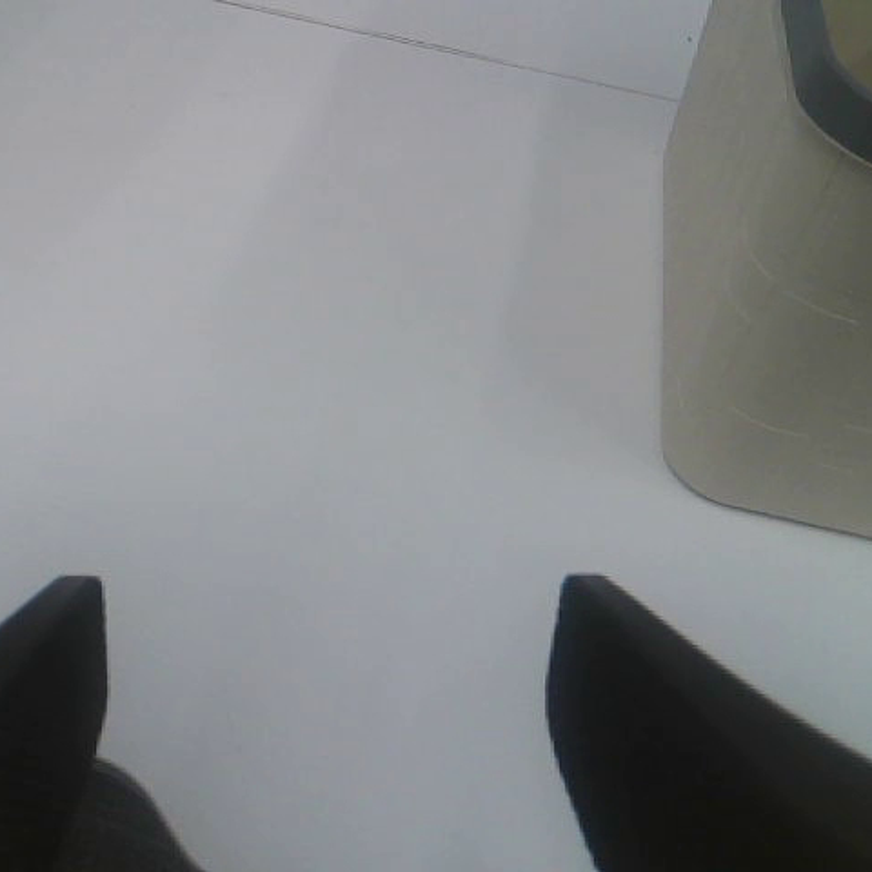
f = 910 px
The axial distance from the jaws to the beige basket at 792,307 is 22 cm.
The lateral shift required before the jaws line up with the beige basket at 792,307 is 18 cm to the right.
